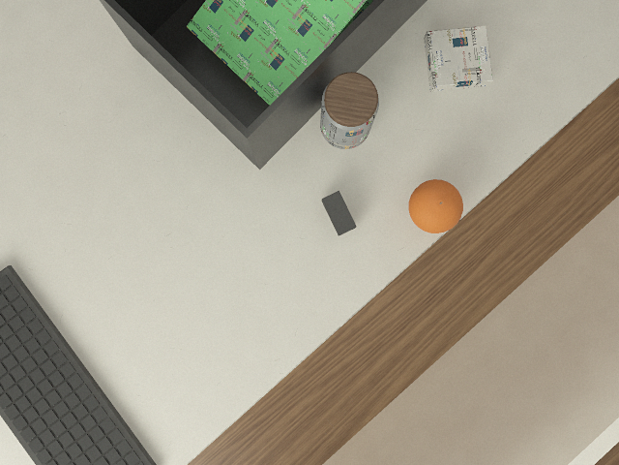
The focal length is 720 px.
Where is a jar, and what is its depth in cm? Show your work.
Location: (348, 109)
Opposite edges: (321, 108), (376, 112)
Apparent size = sqrt((376 - 321)^2 + (112 - 108)^2) = 55 px
Physical size ≈ 7.1 cm
Distance = focal length * physical size / apparent size = 720 * 7.1 / 55 = 92.9 cm
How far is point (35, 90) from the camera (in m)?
1.05
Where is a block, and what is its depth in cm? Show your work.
Location: (338, 213)
Opposite edges: (329, 194), (347, 231)
Apparent size = sqrt((347 - 329)^2 + (231 - 194)^2) = 41 px
Physical size ≈ 5.7 cm
Distance = focal length * physical size / apparent size = 720 * 5.7 / 41 = 100.1 cm
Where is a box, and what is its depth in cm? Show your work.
Location: (457, 58)
Opposite edges: (427, 61), (489, 55)
Apparent size = sqrt((489 - 427)^2 + (61 - 55)^2) = 62 px
Physical size ≈ 9.0 cm
Distance = focal length * physical size / apparent size = 720 * 9.0 / 62 = 104.5 cm
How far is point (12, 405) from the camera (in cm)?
100.0
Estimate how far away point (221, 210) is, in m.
1.04
